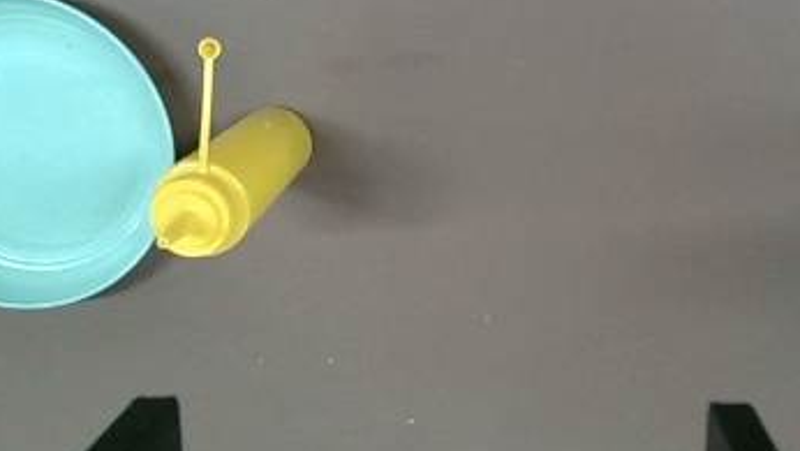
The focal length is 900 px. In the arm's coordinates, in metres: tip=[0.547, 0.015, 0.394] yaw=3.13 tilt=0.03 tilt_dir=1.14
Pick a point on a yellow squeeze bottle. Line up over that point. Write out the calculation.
Yellow squeeze bottle: pixel (211, 197)
Where the gripper would land: (496, 102)
Gap right in the picture: about -0.129 m
Gap up in the picture: about -0.020 m
Picture right, in the arm's axes = (cos(yaw), sin(yaw)) = (cos(3.13), sin(3.13)) = (-1.000, 0.012)
Picture up, in the arm's axes = (-sin(yaw), cos(yaw)) = (-0.012, -1.000)
Move = gap right * picture right + gap up * picture up = -0.129 * (-1.000, 0.012) + (-0.020) * (-0.012, -1.000) = (0.129, 0.018) m
Target = tip + move = (0.547, 0.015) + (0.129, 0.018) = (0.676, 0.033) m
Distance to move = sqrt(0.129^2 + 0.018^2) = 0.130 m
Lined up before moving (within 0.02 m)? 0.130 >= 0.02, so no
